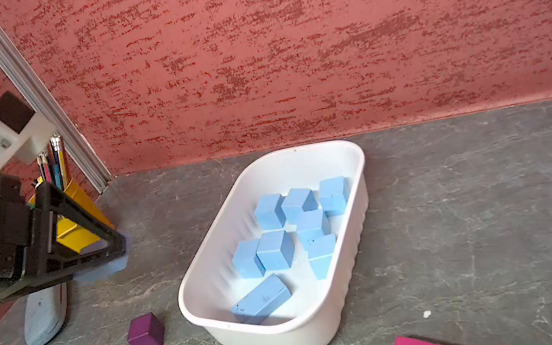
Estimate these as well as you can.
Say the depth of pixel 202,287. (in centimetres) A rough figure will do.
Its depth is about 42 centimetres.
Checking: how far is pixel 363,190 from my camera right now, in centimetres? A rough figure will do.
Its depth is about 44 centimetres.
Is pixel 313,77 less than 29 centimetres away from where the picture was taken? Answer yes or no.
no
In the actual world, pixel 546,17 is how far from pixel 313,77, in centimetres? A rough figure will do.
Roughly 27 centimetres in a straight line.
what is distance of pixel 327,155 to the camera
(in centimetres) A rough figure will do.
It's about 50 centimetres away.
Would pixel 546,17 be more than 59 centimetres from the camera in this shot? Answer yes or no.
no
